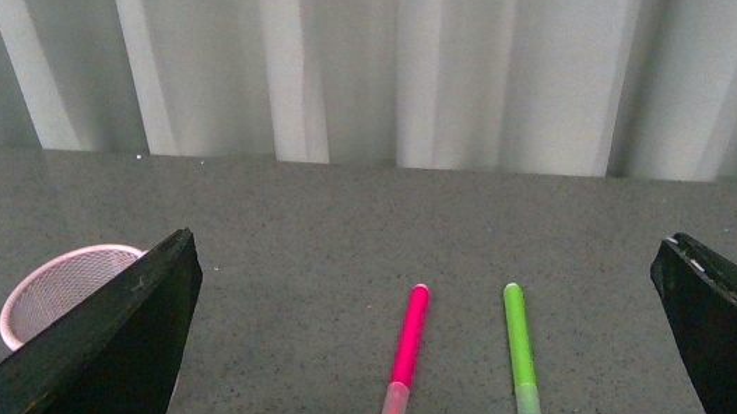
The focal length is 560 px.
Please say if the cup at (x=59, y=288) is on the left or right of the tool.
left

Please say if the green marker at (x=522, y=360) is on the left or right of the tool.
right

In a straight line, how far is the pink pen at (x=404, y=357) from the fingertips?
34 centimeters

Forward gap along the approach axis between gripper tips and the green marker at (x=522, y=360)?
19 centimeters

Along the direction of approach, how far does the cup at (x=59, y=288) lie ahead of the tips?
18 centimeters

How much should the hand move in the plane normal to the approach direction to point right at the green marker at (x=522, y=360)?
right 10 centimeters, down 28 centimeters

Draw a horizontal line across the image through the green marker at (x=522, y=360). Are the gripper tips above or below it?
above

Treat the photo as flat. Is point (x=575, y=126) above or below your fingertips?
above

